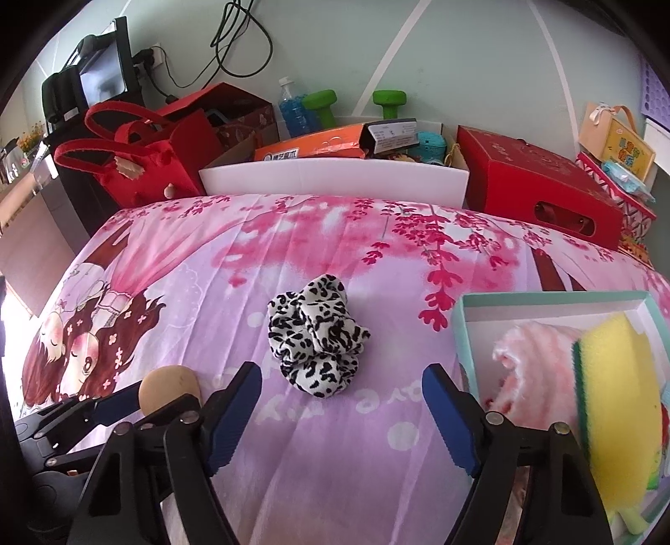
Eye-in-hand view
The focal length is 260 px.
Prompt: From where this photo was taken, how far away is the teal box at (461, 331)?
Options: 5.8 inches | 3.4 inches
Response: 5.8 inches

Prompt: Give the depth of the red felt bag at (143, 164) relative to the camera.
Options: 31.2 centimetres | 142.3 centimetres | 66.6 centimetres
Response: 31.2 centimetres

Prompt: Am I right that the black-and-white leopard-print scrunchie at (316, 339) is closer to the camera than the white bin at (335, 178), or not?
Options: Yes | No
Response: Yes

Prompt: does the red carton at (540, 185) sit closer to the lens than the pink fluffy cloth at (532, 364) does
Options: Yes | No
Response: No

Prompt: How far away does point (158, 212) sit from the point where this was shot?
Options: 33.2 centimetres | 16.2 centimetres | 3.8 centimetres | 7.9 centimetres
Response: 33.2 centimetres

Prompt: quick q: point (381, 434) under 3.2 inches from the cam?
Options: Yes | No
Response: No

